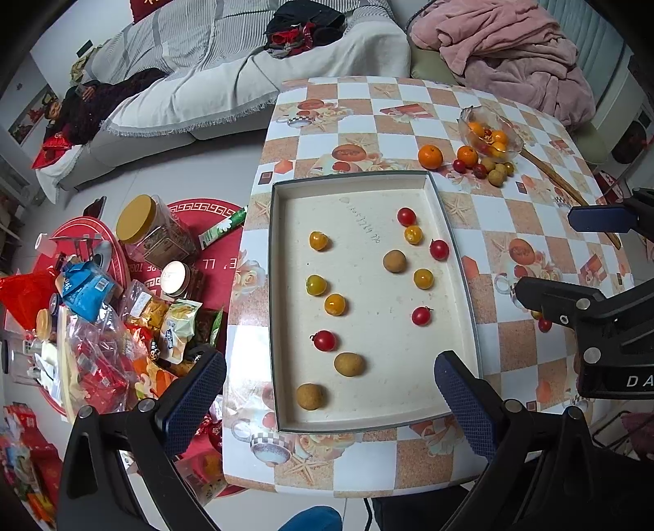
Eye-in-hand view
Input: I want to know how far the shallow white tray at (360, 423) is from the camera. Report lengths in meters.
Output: 0.223 m.
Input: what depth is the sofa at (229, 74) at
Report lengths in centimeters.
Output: 68.8 cm.
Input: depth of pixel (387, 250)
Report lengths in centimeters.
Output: 29.3 cm.
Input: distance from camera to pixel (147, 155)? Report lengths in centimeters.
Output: 104.2 cm.
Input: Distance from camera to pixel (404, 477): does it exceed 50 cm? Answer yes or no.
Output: No.
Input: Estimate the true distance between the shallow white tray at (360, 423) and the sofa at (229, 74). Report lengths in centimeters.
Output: 114.1 cm.
